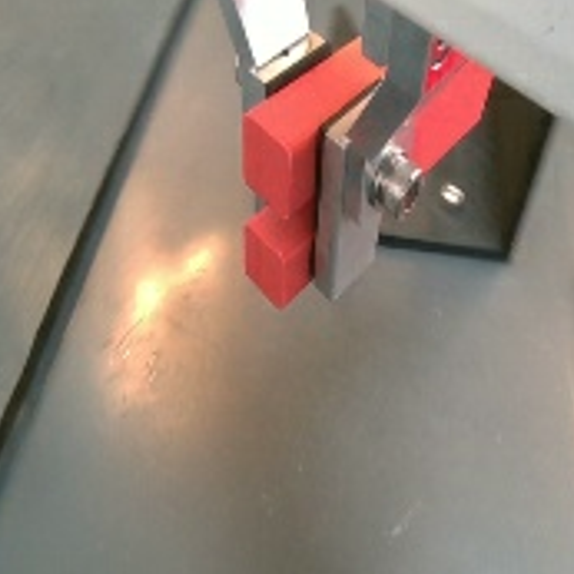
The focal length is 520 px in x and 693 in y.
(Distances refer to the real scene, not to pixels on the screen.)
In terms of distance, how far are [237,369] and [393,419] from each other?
7.3 centimetres

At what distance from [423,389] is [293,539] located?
7.9 centimetres

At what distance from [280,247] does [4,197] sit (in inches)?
7.08

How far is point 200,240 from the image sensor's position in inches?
11.25

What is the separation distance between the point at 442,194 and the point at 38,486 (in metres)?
0.224

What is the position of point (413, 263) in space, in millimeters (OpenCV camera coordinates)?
(66, -9, 273)

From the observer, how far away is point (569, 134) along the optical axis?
32.4cm

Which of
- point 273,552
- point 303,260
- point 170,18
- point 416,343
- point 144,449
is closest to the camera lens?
point 303,260

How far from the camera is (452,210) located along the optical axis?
28.2 cm

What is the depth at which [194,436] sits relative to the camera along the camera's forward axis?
22.5 cm

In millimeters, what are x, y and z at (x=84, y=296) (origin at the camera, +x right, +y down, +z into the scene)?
(-105, 4, 267)

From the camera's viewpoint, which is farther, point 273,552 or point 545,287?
point 545,287

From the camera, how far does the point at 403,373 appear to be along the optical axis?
23.9 centimetres

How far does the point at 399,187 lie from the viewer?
11.5cm

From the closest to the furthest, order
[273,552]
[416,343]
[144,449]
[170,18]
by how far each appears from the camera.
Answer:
[273,552] < [144,449] < [416,343] < [170,18]

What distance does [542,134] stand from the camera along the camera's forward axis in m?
0.228

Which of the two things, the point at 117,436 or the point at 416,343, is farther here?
the point at 416,343

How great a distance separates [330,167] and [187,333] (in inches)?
5.83

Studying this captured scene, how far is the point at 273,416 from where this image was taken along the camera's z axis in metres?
0.229

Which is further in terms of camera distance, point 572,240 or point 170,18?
point 170,18

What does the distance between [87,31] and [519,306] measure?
0.905ft

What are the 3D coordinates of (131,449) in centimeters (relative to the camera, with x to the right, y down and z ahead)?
(-6.8, 5.3, 22.3)

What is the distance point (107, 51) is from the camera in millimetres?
331
